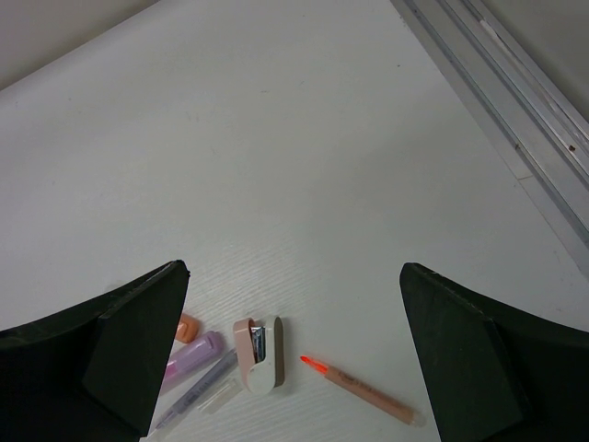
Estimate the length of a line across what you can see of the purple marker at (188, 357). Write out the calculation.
Actual size ≈ 2.5 cm
Opposite edges: (182, 347), (196, 369)
Apparent size = √((196 - 182)² + (369 - 347)²) = 26 px
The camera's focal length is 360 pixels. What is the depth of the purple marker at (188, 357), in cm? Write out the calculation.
Depth = focal length · actual size / apparent size = 360 · 2.5 / 26 = 34.6 cm
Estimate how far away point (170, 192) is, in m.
0.415
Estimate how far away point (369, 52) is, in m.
0.402
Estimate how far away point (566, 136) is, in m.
0.333
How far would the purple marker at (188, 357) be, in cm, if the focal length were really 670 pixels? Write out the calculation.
Depth = focal length · actual size / apparent size = 670 · 2.5 / 26 = 64.4 cm
